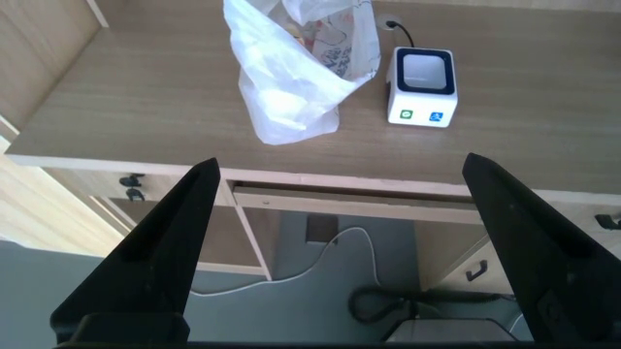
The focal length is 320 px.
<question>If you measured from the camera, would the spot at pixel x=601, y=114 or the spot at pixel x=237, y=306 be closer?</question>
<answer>The spot at pixel x=601, y=114.</answer>
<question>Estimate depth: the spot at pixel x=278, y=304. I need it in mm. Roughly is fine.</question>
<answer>About 1051 millimetres.</answer>
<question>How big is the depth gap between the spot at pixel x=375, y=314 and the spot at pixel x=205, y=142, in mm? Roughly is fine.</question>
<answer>About 542 millimetres.</answer>
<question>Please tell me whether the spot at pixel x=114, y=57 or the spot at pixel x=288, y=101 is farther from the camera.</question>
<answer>The spot at pixel x=114, y=57.</answer>
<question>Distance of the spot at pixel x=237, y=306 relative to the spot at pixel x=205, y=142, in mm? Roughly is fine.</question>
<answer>About 737 millimetres.</answer>
